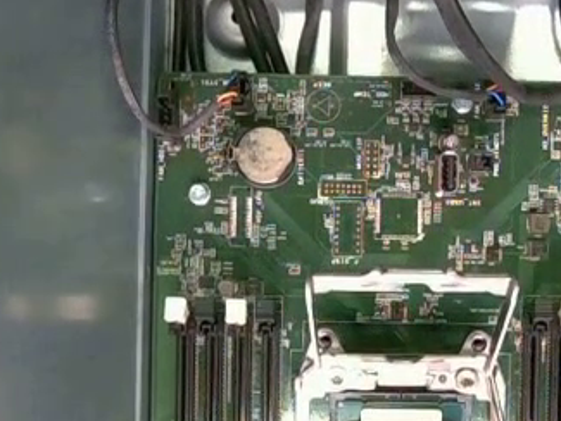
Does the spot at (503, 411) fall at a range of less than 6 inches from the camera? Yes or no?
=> no
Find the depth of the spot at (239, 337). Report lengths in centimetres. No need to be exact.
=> I'd say 25 centimetres.
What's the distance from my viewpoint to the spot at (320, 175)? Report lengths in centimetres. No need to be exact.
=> 25 centimetres, roughly.
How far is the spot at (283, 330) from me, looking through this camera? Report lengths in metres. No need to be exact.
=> Looks like 0.25 metres.
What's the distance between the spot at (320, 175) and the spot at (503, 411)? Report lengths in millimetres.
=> Estimated: 109 millimetres.
